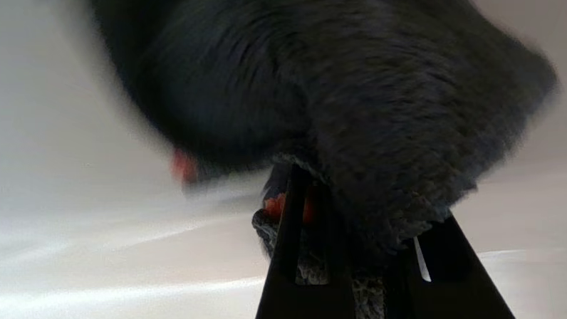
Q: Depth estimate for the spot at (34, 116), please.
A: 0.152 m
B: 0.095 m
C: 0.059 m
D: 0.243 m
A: D: 0.243 m
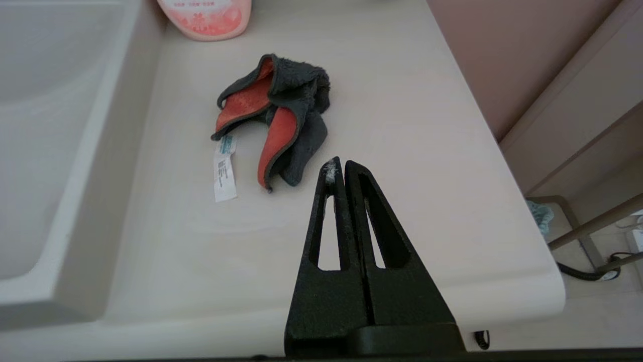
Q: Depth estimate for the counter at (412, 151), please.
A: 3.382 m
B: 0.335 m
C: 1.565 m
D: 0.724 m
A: B: 0.335 m
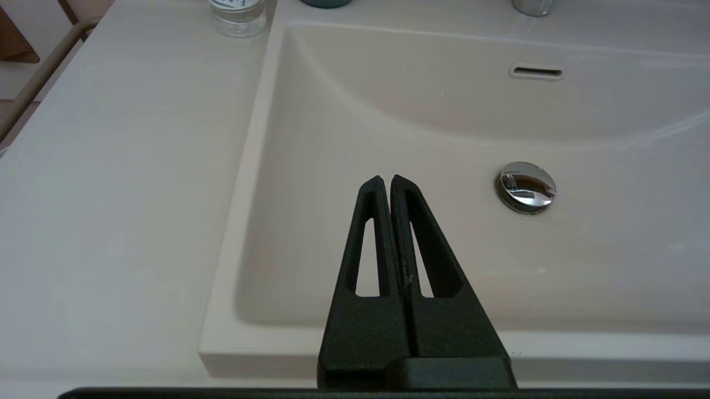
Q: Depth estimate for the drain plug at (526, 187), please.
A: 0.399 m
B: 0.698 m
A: A: 0.399 m
